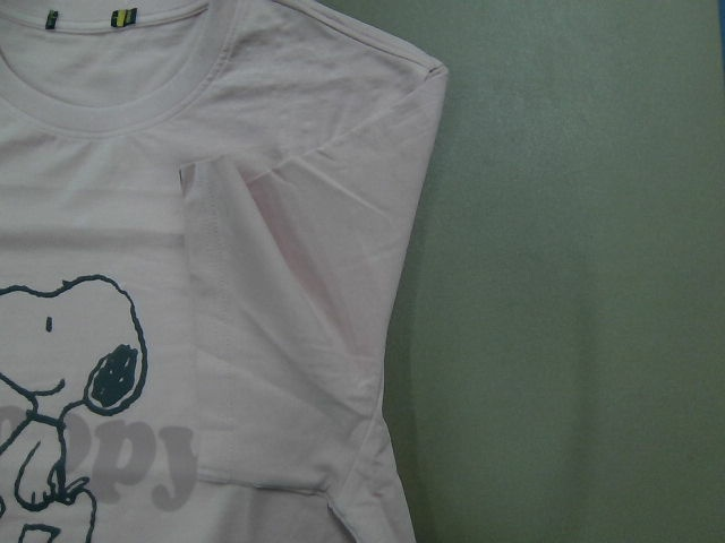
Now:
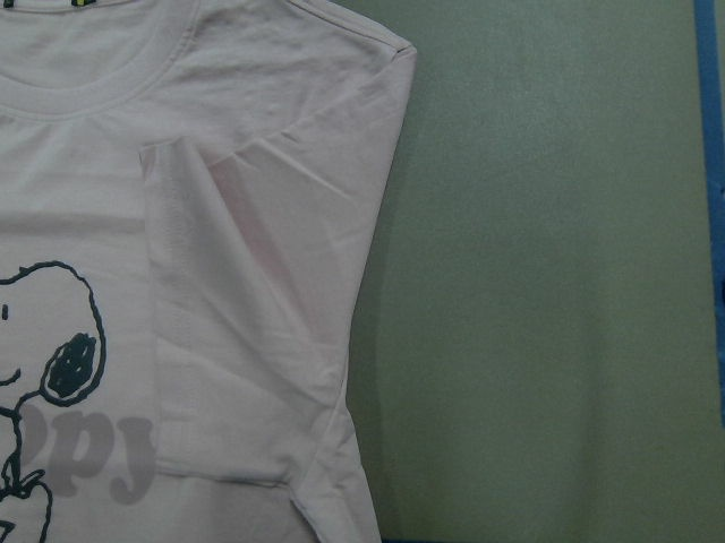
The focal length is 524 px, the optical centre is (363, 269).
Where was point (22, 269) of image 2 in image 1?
[65, 283]
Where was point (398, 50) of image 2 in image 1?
[430, 70]
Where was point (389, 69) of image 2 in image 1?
[421, 88]
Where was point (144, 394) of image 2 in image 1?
[185, 404]
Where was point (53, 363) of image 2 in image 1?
[96, 374]
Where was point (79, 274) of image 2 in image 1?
[121, 287]
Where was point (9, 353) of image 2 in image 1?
[53, 364]
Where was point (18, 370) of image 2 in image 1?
[62, 380]
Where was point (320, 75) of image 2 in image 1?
[353, 94]
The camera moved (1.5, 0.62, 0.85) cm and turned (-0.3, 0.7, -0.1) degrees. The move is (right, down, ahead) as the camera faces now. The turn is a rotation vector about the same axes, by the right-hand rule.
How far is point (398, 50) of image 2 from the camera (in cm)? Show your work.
Same point in image 1: (430, 70)
Lens distortion: small
Corrected for the turn = (430, 70) rotated by (0.3, -0.7, 0.1) degrees = (424, 67)
Disparity in x = 424 - 398 = 26 px
Pixels from centre = 424 - 363 = 61 px
Depth = (focal length · move right - pixels from centre · move ahead) / disparity = (524 · 1.5 - 61 · 0.85) / 26 = (786 - 51.85) / 26 = 734.15 / 26 = 28.2 cm
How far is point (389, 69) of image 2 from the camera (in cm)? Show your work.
Same point in image 1: (421, 88)
Lens distortion: small
Corrected for the turn = (421, 88) rotated by (0.3, -0.7, 0.1) degrees = (415, 85)
Disparity in x = 415 - 389 = 26 px
Pixels from centre = 415 - 363 = 52 px
Depth = (focal length · move right - pixels from centre · move ahead) / disparity = (524 · 1.5 - 52 · 0.85) / 26 = (786 - 44.2) / 26 = 741.8 / 26 = 28.5 cm
